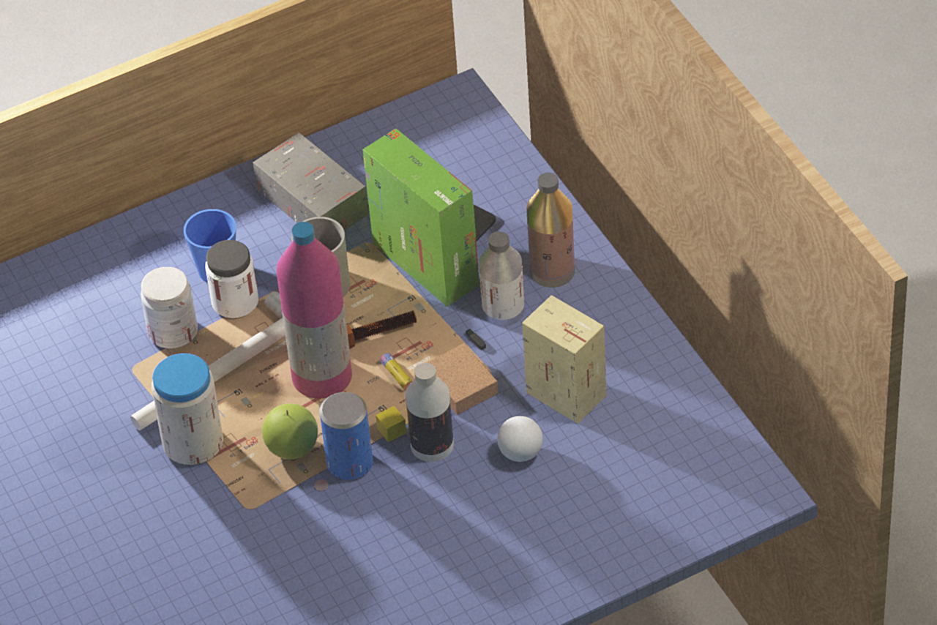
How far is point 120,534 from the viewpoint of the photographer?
4.66 m

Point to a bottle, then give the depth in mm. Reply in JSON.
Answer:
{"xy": [313, 315], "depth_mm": 4668}

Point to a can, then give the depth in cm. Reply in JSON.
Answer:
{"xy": [346, 435], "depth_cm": 462.3}

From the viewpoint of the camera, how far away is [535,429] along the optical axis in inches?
184.02

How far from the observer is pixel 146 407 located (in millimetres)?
4778

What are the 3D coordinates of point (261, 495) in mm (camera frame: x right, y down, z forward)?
(-290, 258, 4691)

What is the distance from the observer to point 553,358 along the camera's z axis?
4.68 meters

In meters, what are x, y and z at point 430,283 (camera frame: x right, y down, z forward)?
(-0.055, -0.042, 4.906)

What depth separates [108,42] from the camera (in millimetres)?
6395

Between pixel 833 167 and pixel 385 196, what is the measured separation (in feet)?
4.74

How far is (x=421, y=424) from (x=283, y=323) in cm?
32.5

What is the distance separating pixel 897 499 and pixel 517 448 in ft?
3.67

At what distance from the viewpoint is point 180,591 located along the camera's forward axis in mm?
4589

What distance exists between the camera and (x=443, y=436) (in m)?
4.68

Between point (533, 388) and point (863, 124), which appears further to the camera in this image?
point (863, 124)

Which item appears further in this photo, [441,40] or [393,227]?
[441,40]

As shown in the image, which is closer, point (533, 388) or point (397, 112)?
point (533, 388)

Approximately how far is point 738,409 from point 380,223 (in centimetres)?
61.0

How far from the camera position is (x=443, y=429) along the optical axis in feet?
15.34
